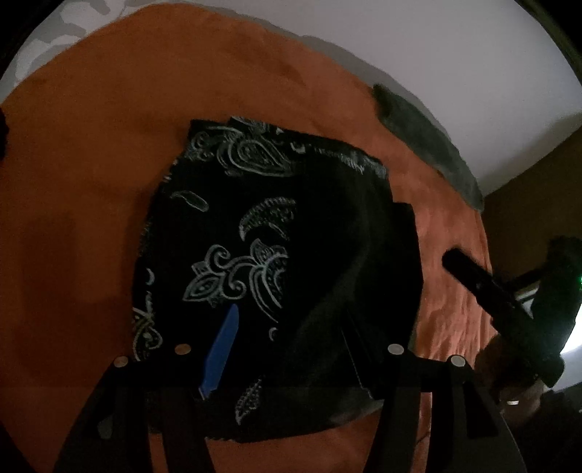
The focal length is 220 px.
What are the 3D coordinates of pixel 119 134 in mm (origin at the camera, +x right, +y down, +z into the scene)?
(-178, -117, 156)

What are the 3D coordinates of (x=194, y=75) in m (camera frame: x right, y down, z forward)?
(-0.140, -0.248, 0.227)

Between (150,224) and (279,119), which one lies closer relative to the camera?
(150,224)

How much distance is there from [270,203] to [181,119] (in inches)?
5.98

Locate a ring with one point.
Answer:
(513,402)

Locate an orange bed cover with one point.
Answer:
(91, 181)

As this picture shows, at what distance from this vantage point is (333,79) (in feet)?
1.36

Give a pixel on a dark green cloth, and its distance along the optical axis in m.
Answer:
(429,145), 0.500 m

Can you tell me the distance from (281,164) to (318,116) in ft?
0.61

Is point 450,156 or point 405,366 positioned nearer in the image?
point 405,366

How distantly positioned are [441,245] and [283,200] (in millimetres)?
346

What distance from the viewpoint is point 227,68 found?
0.859ft

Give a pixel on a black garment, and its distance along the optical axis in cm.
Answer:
[254,226], 17.0 cm

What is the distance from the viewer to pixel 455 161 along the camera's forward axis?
1.796 feet

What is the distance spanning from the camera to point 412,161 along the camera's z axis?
0.44 metres

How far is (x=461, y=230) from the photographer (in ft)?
1.53

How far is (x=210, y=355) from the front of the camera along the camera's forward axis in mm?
76

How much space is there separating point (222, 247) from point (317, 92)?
0.37m

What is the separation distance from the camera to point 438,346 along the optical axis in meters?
0.27

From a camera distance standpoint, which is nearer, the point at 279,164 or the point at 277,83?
the point at 279,164

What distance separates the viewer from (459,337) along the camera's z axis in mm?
322
